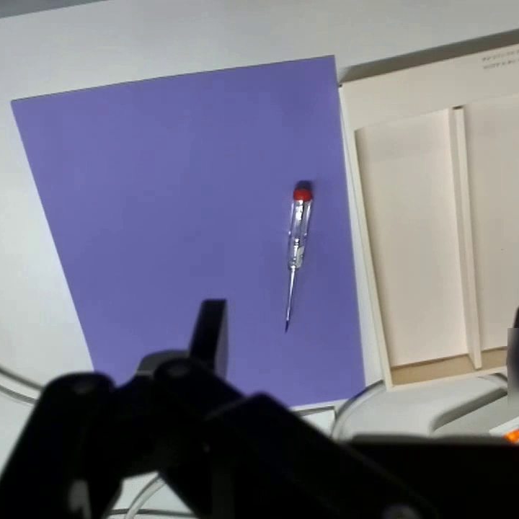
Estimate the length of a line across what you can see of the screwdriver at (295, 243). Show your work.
Real size: about 14.4 cm
Endpoints: (284, 331), (304, 181)
Apparent size = sqrt((304 - 284)^2 + (331 - 181)^2) = 151 px
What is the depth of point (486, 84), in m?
0.399
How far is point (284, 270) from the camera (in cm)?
48.0
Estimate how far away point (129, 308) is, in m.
0.489
